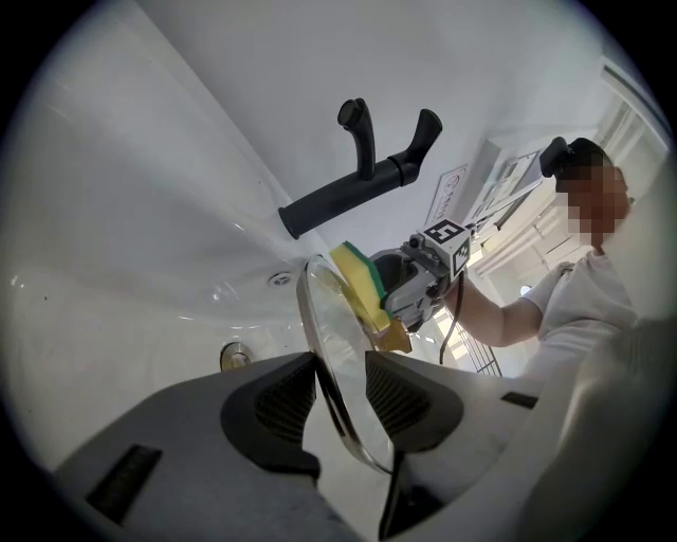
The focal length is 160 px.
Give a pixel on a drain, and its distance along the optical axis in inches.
(235,356), 6.5 inches
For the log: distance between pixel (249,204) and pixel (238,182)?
The direct distance between pixel (249,204) and pixel (238,182) works out to 0.8 inches.
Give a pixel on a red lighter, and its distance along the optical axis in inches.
The camera can't see the red lighter from here.
